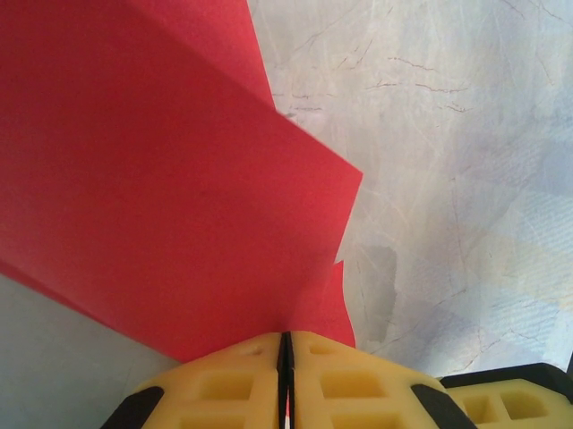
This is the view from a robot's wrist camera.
### Which object lies further away from the lens, the spot at pixel (489, 79) or the spot at pixel (166, 214)?
(a) the spot at pixel (166, 214)
(b) the spot at pixel (489, 79)
(b) the spot at pixel (489, 79)

### Give me the range from the camera to the spot at pixel (171, 25).
(a) 0.057 m
(b) 0.030 m
(a) 0.057 m

### What's the range from the camera to the red paper @ (162, 197)?
(a) 0.133 m
(b) 0.030 m
(c) 0.064 m
(c) 0.064 m

### Work out which of the spot at pixel (406, 359) and the spot at pixel (119, 340) is closer to the camera.
(a) the spot at pixel (119, 340)
(b) the spot at pixel (406, 359)
(a) the spot at pixel (119, 340)

### Work out how far the spot at pixel (119, 340) is from the spot at pixel (489, 79).
(a) 0.058 m
(b) 0.140 m
(c) 0.216 m
(d) 0.090 m
(b) 0.140 m

### How much distance separates the camera from the spot at pixel (83, 318)?
(a) 0.031 m
(b) 0.063 m
(b) 0.063 m

### The spot at pixel (178, 332) is how far from the camera?
(a) 0.045 m
(b) 0.028 m
(c) 0.073 m
(c) 0.073 m

